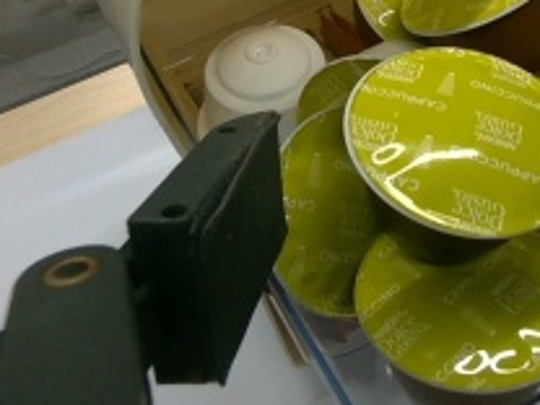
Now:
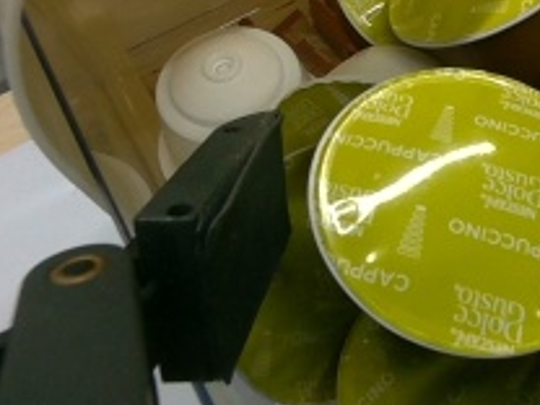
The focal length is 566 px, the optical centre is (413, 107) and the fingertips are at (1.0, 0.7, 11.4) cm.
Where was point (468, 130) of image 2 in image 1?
[465, 89]
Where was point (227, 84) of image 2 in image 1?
[265, 65]
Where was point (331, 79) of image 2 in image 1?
[354, 57]
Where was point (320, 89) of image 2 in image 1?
[345, 65]
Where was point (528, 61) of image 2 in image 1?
[513, 47]
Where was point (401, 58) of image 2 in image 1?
[409, 47]
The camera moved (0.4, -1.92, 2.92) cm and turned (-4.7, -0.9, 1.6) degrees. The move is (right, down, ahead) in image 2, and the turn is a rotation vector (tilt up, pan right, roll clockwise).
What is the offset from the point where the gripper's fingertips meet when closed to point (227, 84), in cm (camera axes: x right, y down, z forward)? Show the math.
Match in image 1: (265, 65)
Lens distortion: small
Without the rotation = (265, 65) rotated by (4.7, 0.9, -1.6) degrees = (271, 22)
Disparity in y = 22 − 84 = -62 px
Pixels from centre = 22 − 107 = -85 px
Depth = (focal length × move down − pixels from centre × move ahead) / disparity = (566 × (-1.92) − (-85) × 2.92) / (-62) = (-1086.72 − (-248.2)) / (-62) = -838.52 / (-62) = 13.5 cm
Right of the camera = (x − centre x) × depth / focal length = (227 − 413) × 13.5 / 566 = -4.4 cm
Down from the camera = (y − centre y) × depth / focal length = (84 − 107) × 13.5 / 566 = -0.5 cm
Offset = (right, down, depth) − fingertips = (-4.4, -0.5, 13.5) − (1.0, 0.7, 11.4) = (-5.4, -1.2, 2.1) cm
Between the fingers? no
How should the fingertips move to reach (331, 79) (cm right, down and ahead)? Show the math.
Match in image 1: (354, 57)
Lens distortion: small
Without the rotation = (354, 57) rotated by (4.7, 0.9, -1.6) degrees = (360, 11)
Disparity in y = 11 − 79 = -68 px
Pixels from centre = 11 − 107 = -96 px
Depth = (focal length × move down − pixels from centre × move ahead) / disparity = (566 × (-1.92) − (-96) × 2.92) / (-68) = (-1086.72 − (-280.32)) / (-68) = -806.4 / (-68) = 11.9 cm
Right of the camera = (x − centre x) × depth / focal length = (331 − 413) × 11.9 / 566 = -1.7 cm
Down from the camera = (y − centre y) × depth / focal length = (79 − 107) × 11.9 / 566 = -0.6 cm
Offset = (right, down, depth) − fingertips = (-1.7, -0.6, 11.9) − (1.0, 0.7, 11.4) = (-2.7, -1.3, 0.5) cm
Between the fingers? maybe
